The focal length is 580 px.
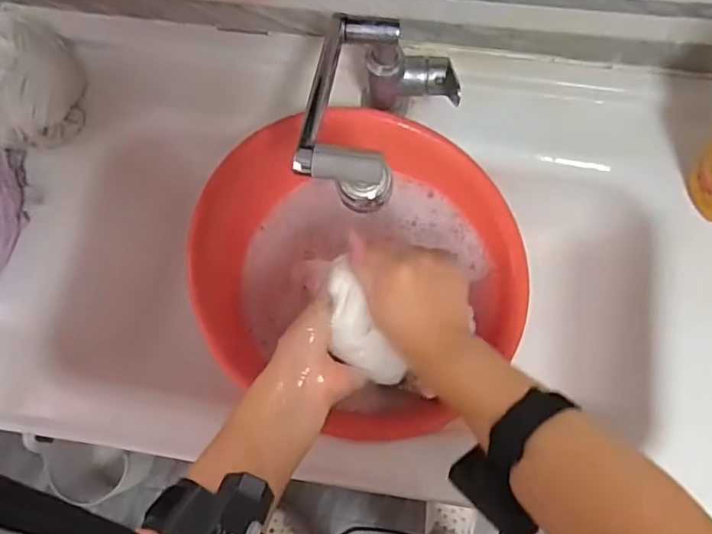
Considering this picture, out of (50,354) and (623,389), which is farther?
(50,354)

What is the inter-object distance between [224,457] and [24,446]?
3.350 ft

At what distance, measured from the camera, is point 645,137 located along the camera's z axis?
0.660 m

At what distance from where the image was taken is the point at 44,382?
671mm

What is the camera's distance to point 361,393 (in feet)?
2.000

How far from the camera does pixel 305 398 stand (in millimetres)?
431

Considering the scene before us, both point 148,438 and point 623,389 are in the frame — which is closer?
point 623,389

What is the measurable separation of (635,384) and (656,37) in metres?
0.374

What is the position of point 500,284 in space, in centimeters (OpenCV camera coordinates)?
(16.6, 2.0, 66.0)

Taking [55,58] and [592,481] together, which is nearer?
[592,481]

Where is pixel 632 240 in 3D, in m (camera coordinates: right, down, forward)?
(0.319, -0.031, 0.659)

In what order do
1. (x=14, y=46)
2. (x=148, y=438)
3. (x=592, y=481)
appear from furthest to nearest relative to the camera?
(x=148, y=438) → (x=14, y=46) → (x=592, y=481)

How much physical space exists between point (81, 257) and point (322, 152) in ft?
1.288

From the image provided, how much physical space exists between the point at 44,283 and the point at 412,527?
975mm

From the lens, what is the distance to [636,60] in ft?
2.126

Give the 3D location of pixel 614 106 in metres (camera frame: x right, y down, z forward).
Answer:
(0.302, -0.187, 0.670)

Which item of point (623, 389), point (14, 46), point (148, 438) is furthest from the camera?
point (148, 438)

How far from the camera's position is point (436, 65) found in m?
0.616

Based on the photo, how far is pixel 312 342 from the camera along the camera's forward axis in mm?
454

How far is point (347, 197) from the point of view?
49.6cm

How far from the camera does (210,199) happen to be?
584mm

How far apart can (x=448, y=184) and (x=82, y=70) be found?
19.14 inches

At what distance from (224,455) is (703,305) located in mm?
515
